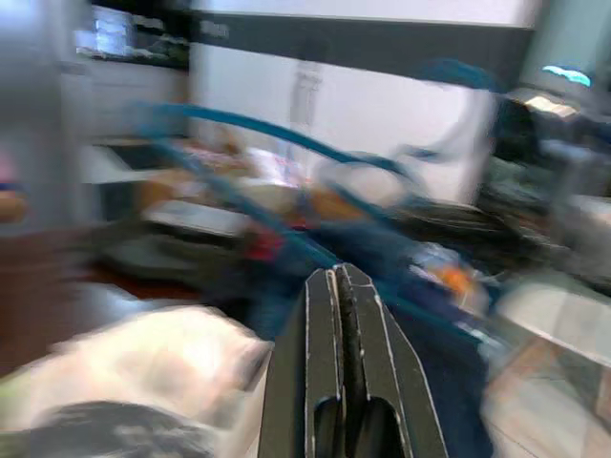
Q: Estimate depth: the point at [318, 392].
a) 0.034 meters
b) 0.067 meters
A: b
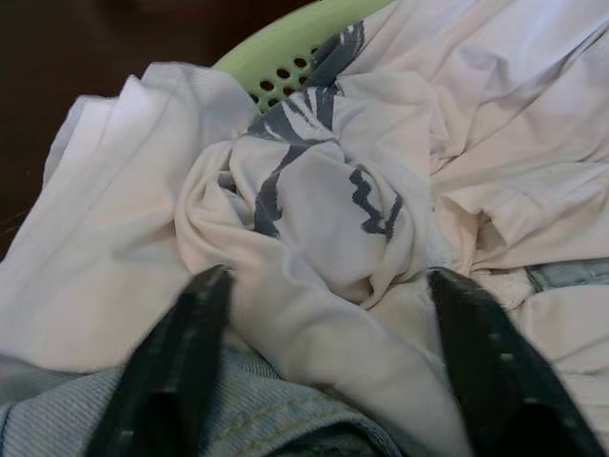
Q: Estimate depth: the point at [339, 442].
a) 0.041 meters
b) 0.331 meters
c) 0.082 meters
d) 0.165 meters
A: c
